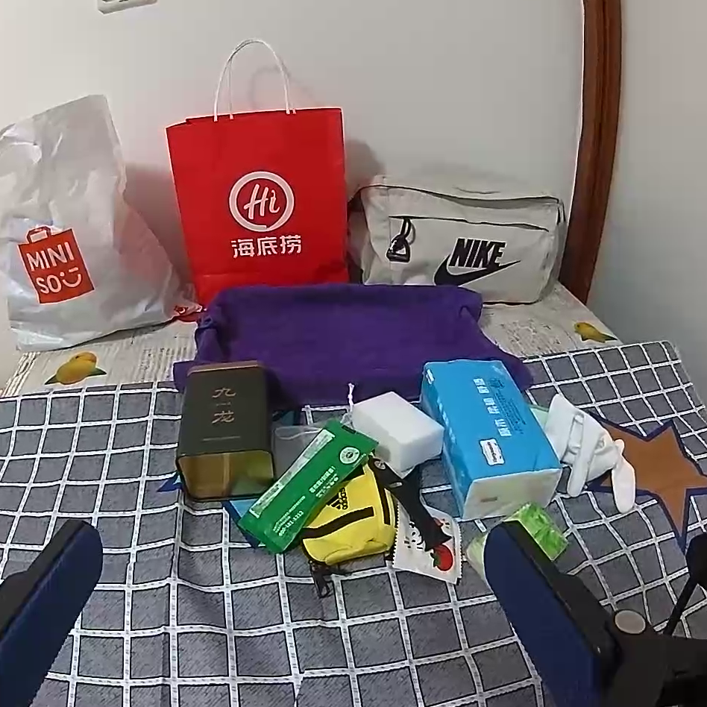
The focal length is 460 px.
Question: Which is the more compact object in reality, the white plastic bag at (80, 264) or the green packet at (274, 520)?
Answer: The green packet

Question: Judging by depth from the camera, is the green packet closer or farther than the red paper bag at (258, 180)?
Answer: Closer

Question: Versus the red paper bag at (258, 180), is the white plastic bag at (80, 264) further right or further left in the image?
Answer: Left

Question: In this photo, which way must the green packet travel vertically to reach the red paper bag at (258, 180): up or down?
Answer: Up

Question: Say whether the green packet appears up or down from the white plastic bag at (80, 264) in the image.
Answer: Down

